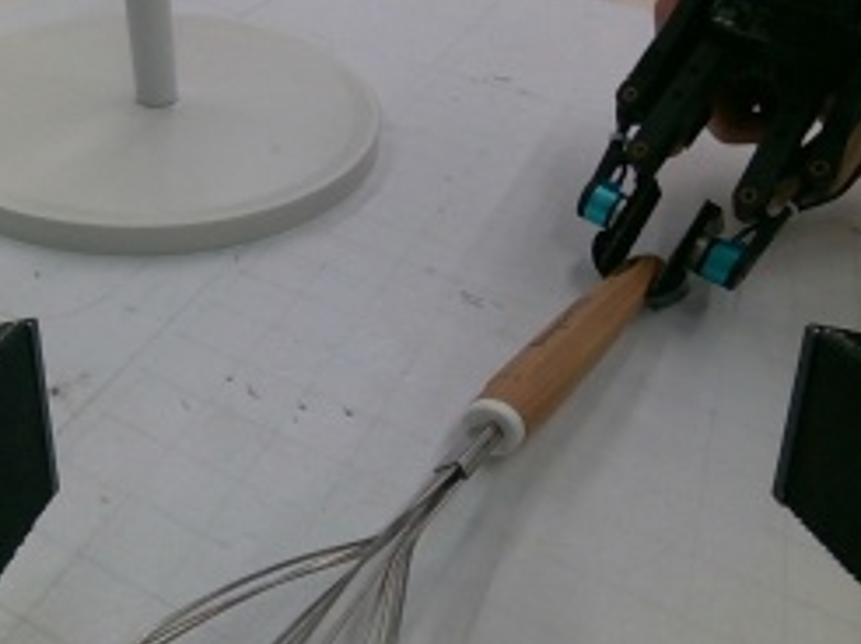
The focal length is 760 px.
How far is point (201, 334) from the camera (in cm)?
25.5
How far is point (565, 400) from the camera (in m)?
0.248
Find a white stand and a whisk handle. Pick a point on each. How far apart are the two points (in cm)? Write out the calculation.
White stand: pixel (197, 166), depth ≈ 31.5 cm
Whisk handle: pixel (533, 383), depth ≈ 22.1 cm
Gap in the image plane ≈ 14.1 cm
Depth gap = 31.5 − 22.1 = 9.4 cm
Straight-line distance = √(gap in the image plane² + depth gap²) = √(14.1² + 9.4²) = 16.9 cm
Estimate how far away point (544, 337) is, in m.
0.242
